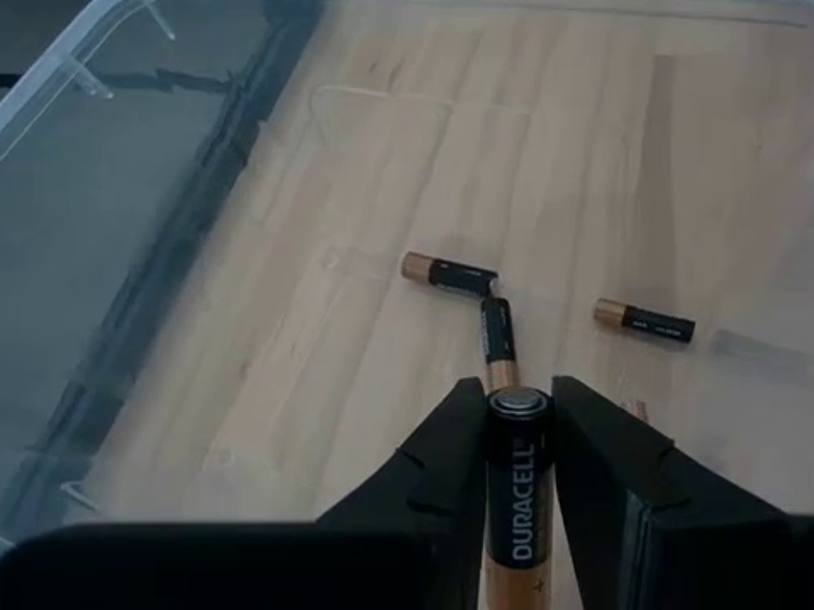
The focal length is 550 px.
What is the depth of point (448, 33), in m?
0.373
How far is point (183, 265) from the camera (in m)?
0.331
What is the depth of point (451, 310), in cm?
27.7
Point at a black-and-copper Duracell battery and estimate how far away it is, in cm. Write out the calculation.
Position in the image: (451, 277)
Endpoints: (403, 264), (494, 286)
Apparent size = sqrt((494 - 403)**2 + (286 - 264)**2) = 94 px
Actual size ~ 4.9 cm
Distance from the camera = focal length * actual size / apparent size = 550 * 4.9 / 94 = 28.7 cm
